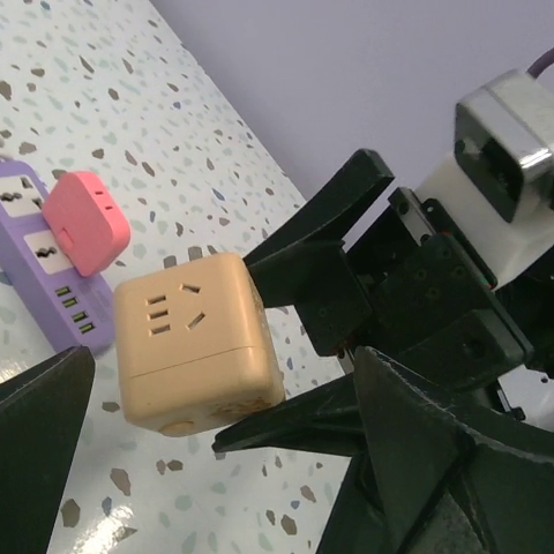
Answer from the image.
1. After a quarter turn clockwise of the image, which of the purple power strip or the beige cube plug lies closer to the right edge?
the purple power strip
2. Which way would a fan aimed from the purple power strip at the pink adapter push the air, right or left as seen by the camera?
right
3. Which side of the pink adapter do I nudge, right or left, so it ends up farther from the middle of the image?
right
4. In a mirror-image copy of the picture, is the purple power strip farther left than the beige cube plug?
no
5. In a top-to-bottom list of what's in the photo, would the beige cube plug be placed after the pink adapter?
yes
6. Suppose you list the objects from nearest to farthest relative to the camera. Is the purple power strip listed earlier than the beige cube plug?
no
